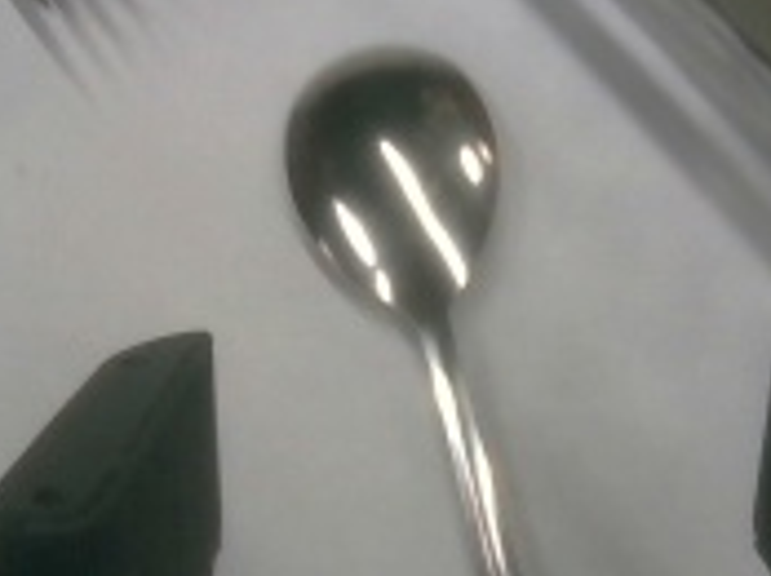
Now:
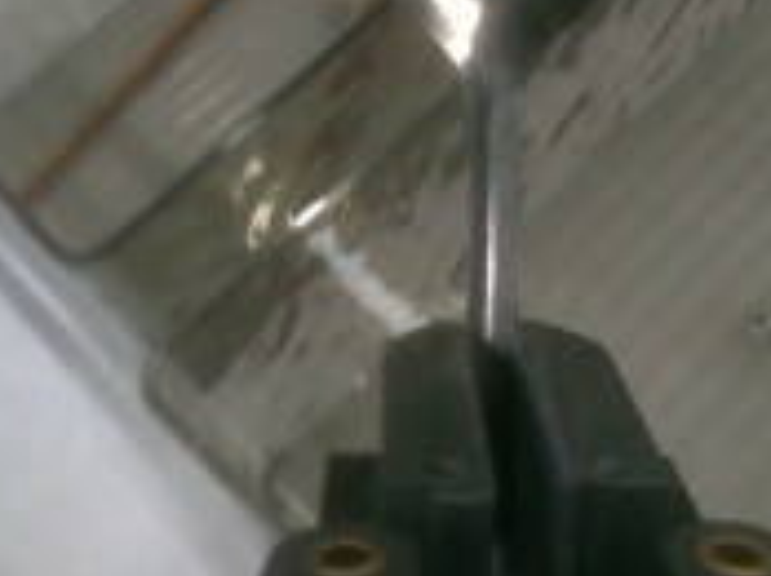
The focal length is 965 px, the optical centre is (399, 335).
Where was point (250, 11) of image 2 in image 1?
out of view
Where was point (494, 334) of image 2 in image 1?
moved
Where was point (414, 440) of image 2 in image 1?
on the gripper
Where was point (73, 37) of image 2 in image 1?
out of view
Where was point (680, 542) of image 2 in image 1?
on the gripper
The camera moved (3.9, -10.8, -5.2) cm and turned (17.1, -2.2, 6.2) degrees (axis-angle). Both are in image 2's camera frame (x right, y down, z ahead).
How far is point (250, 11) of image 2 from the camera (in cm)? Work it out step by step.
Match in image 1: out of view, so can't triangulate
Depth by eye ~ 35.2 cm
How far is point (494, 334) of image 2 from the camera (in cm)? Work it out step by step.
Match in image 1: it moved, so can't triangulate
Depth by eye ~ 10.2 cm
